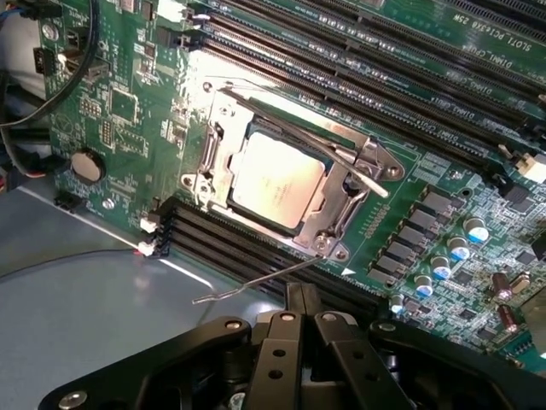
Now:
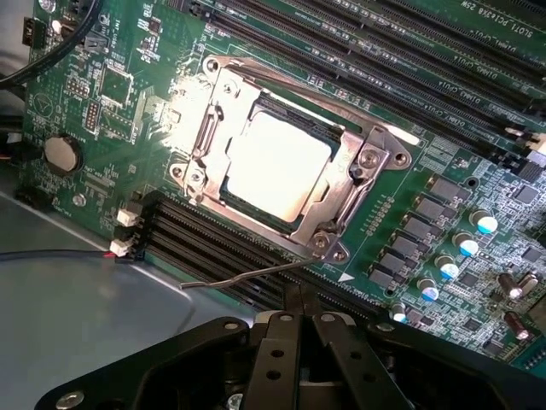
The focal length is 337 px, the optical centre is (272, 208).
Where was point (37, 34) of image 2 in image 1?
[47, 61]
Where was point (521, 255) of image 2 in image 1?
[515, 258]
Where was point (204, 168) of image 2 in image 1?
[210, 180]
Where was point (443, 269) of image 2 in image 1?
[436, 271]
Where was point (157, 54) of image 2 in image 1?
[156, 76]
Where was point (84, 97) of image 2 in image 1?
[97, 116]
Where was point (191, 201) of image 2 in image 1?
[203, 207]
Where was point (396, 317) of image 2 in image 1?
[394, 308]
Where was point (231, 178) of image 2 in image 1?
[235, 189]
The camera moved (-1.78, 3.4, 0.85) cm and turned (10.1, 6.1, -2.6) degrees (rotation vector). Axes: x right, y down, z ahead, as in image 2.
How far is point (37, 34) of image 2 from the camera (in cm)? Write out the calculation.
Same point in image 1: (47, 61)
Lens distortion: small
Without the rotation = (47, 61) rotated by (-10.1, -6.1, 2.6) degrees = (14, 108)
Disparity in y = 108 - 34 = 74 px
Pixels from centre = 108 - 208 = -100 px
Depth = (focal length * move down - pixels from centre * move ahead) / disparity = (337 * 3.4 - (-100) * 0.85) / 74 = (1145.8 - (-85)) / 74 = 1230.8 / 74 = 16.6 cm
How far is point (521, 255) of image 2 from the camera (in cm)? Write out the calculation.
Same point in image 1: (515, 258)
Lens distortion: small
Without the rotation = (515, 258) rotated by (-10.1, -6.1, 2.6) degrees = (470, 326)
Disparity in y = 326 - 255 = 71 px
Pixels from centre = 326 - 208 = 118 px
Depth = (focal length * move down - pixels from centre * move ahead) / disparity = (337 * 3.4 - 118 * 0.85) / 71 = (1145.8 - 100.3) / 71 = 1045.5 / 71 = 14.7 cm
